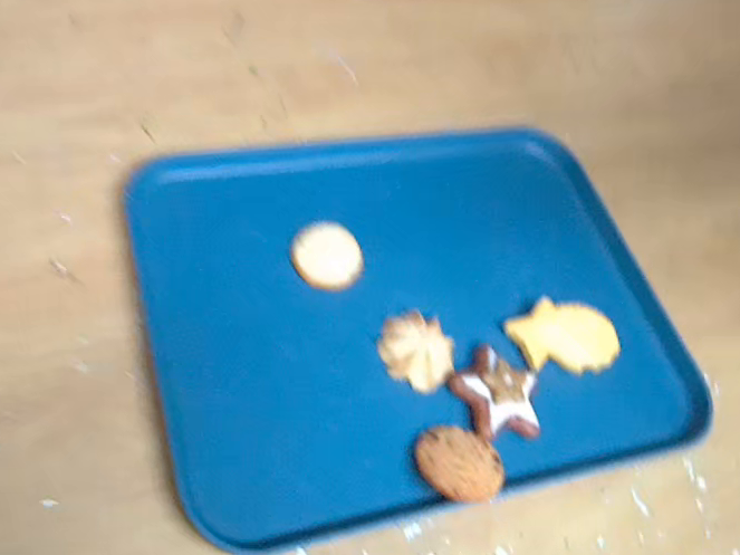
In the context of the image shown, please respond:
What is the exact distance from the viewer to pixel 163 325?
14.91 inches

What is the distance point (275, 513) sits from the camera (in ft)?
1.147

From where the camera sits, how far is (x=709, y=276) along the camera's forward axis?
1.731 feet

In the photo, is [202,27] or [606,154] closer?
[202,27]

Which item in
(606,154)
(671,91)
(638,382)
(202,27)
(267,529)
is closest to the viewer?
(267,529)

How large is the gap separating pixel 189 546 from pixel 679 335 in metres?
0.306

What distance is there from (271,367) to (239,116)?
169mm

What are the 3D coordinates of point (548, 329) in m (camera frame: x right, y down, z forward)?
(0.098, 0.027, 0.447)

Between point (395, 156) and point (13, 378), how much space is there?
0.268m

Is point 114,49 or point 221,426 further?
point 114,49

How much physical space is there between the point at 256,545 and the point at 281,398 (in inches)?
2.75

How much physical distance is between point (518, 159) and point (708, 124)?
18.4 cm

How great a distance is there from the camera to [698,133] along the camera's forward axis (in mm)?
607

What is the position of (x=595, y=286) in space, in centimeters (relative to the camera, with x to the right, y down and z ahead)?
(13.5, 0.4, 48.7)

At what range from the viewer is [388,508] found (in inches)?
14.56

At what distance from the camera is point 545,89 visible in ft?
1.909

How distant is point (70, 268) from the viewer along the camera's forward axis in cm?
38.1

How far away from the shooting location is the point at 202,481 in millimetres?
345

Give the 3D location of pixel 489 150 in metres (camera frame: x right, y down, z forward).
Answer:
(0.077, -0.081, 0.523)

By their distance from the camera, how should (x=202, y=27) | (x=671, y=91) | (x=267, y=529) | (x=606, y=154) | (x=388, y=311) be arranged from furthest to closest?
1. (x=671, y=91)
2. (x=606, y=154)
3. (x=202, y=27)
4. (x=388, y=311)
5. (x=267, y=529)

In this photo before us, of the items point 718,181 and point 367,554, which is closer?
point 367,554

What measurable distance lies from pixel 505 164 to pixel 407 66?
9.9 centimetres

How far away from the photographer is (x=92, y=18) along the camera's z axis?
479 millimetres
